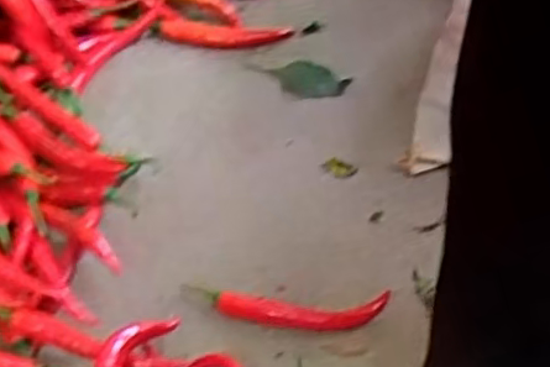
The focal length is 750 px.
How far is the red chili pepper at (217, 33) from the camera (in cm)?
80.5
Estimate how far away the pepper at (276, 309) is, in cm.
61.0
